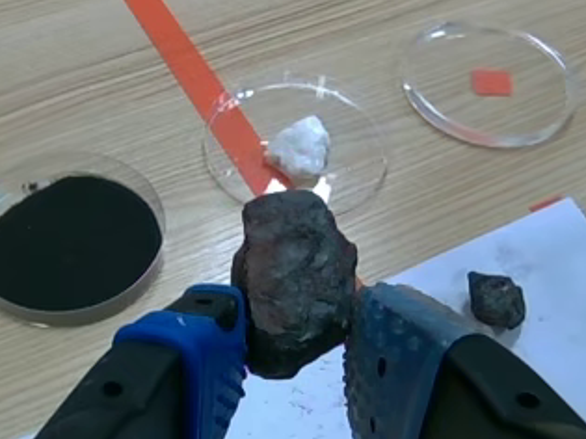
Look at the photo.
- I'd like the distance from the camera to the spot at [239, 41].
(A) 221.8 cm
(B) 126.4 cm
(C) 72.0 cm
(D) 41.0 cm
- D
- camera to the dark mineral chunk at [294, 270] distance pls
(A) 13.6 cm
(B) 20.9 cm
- A
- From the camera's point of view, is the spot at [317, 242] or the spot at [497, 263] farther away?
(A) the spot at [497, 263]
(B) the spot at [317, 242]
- A
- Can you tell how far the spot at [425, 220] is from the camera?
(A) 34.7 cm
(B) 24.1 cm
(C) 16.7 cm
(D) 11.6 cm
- A
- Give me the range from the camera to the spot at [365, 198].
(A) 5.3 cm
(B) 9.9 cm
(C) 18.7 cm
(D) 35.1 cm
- D
